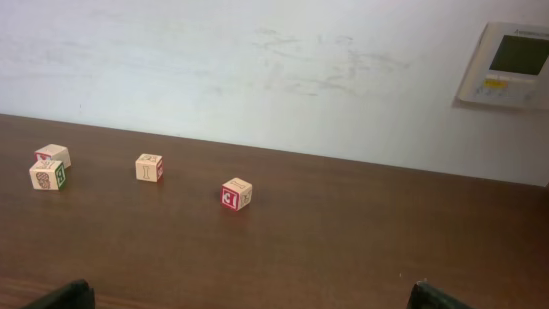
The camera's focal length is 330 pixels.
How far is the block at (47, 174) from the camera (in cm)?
43.2
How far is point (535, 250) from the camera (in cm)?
43.5
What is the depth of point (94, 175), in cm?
47.6
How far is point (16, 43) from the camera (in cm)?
57.7
